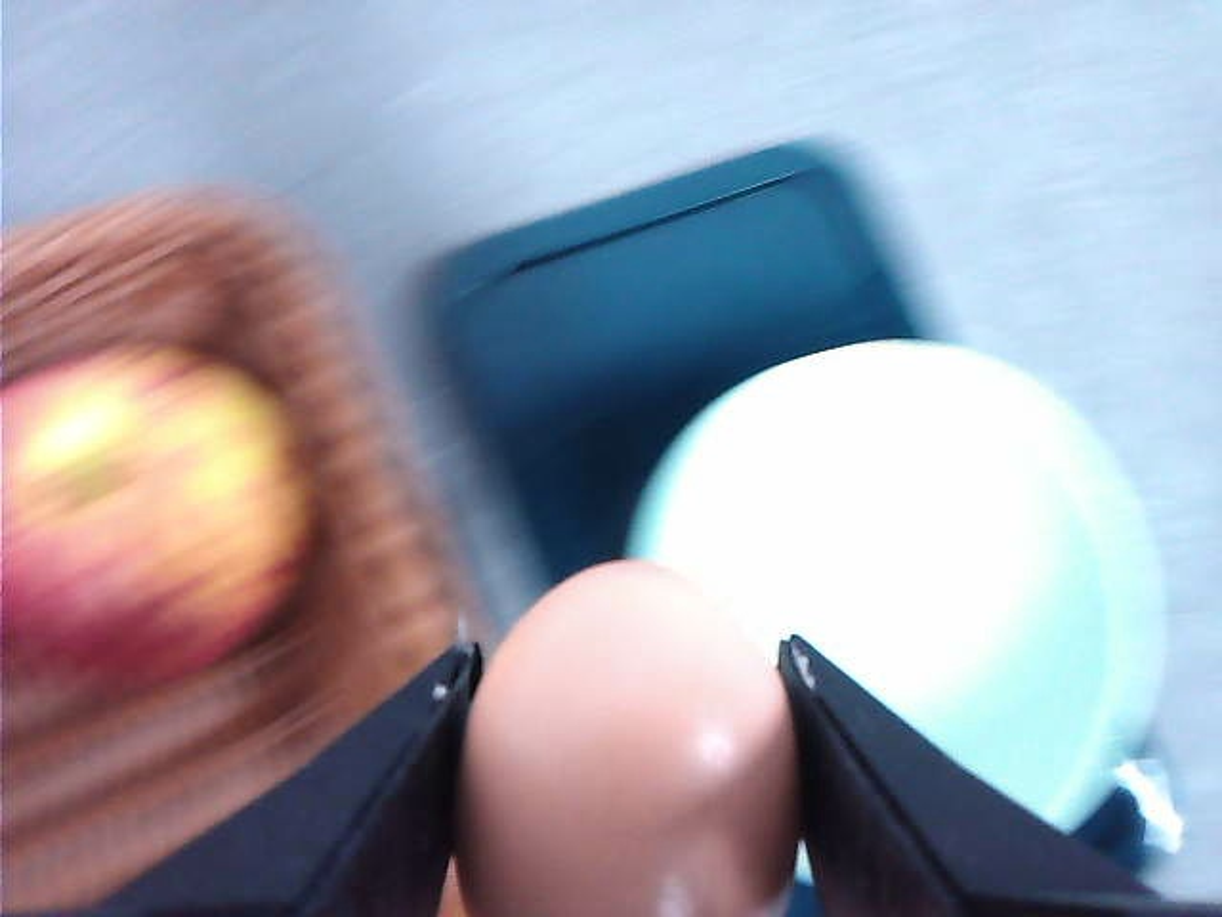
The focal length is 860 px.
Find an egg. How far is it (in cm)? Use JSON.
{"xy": [629, 746], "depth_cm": 9.4}
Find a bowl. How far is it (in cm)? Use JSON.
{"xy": [921, 577], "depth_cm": 28.1}
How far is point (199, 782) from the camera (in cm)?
22.7
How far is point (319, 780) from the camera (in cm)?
8.8
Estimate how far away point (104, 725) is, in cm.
22.6
